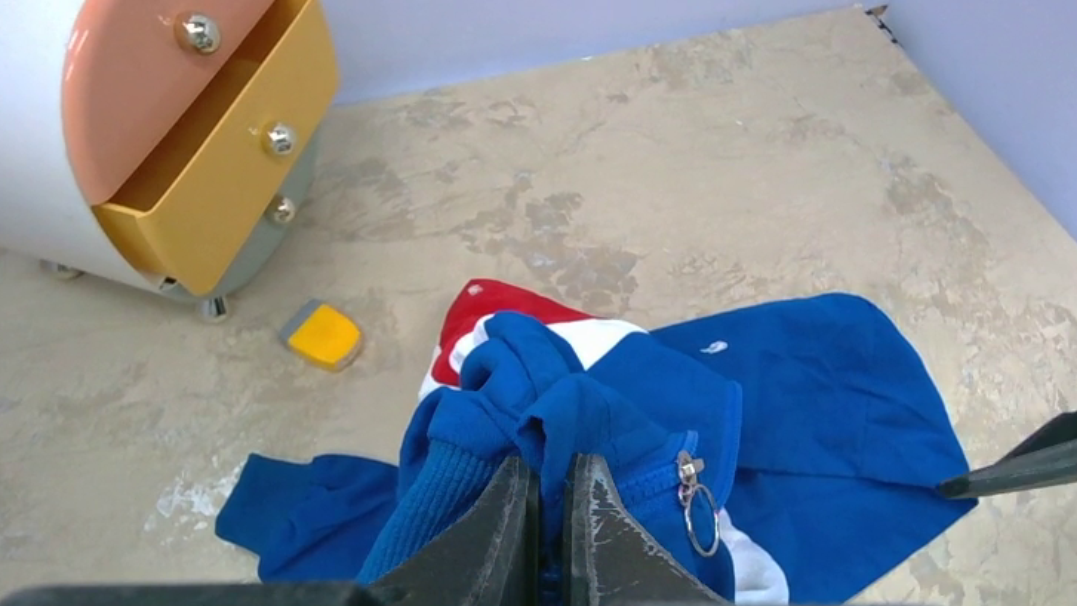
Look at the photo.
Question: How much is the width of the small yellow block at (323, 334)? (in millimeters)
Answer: Best guess: 59 mm.

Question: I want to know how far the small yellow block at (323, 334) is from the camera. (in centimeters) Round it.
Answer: The camera is 49 cm from the small yellow block at (323, 334).

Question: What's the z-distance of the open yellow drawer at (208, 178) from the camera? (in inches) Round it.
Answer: That's 15 in.

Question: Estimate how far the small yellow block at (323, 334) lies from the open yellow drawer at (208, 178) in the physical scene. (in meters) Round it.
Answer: That's roughly 0.15 m.

